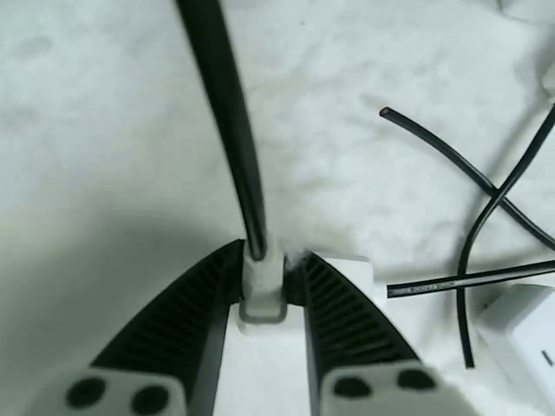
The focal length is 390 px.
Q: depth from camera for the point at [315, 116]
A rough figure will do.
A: 6 inches
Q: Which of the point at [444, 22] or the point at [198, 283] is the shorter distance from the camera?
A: the point at [198, 283]
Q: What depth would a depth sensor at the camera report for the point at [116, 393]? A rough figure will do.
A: 3 inches
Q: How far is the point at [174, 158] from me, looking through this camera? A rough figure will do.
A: 5 inches
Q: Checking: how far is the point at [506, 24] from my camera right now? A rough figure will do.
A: 6 inches
